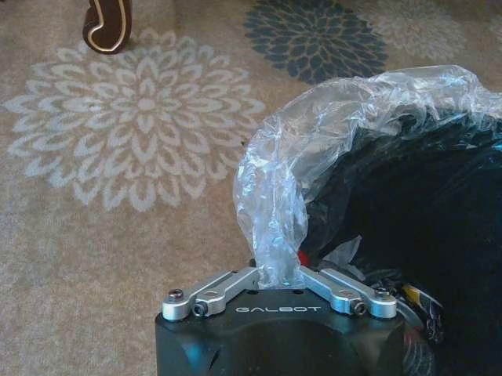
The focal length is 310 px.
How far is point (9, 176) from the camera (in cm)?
47.3
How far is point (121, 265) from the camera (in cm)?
43.9
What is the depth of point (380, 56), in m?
0.794
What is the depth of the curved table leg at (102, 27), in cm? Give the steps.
True span ≈ 8.6 cm
Endpoints: (84, 27), (130, 27)
Span in pixels = 130 - 84 = 46 px
Distance = focal length × true span / span in pixels = 310 × 8.6 / 46 = 58.0 cm
